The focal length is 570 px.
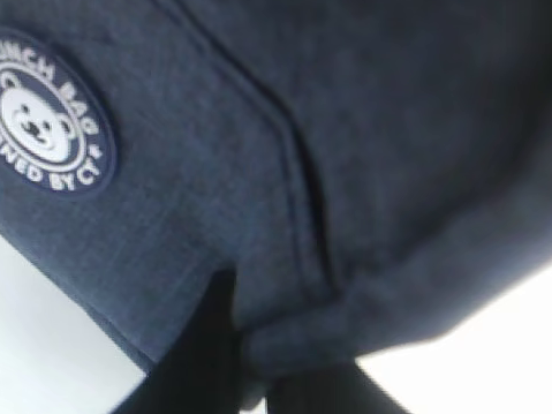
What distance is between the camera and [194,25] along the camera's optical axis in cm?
10.0

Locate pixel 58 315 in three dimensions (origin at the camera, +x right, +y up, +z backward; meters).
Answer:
(-0.067, -0.033, -0.174)

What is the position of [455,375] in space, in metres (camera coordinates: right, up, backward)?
(0.059, -0.055, -0.198)

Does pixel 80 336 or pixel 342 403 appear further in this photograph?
pixel 80 336

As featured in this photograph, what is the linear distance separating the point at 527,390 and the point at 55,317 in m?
0.156

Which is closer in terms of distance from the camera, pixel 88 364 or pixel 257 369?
pixel 257 369

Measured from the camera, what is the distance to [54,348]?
172 mm

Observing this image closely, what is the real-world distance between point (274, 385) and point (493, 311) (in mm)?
144

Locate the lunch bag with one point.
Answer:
(335,80)

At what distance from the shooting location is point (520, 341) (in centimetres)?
20.5

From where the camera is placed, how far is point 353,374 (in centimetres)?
8.3

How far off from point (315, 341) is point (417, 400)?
11.6 cm

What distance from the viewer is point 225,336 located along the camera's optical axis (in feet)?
0.301

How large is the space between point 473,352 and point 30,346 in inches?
5.62

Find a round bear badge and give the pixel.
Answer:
[39,113]

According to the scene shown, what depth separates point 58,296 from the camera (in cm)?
17.5

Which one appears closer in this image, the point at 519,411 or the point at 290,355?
the point at 290,355

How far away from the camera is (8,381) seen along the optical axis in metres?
0.168

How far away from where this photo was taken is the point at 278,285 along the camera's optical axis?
108 millimetres
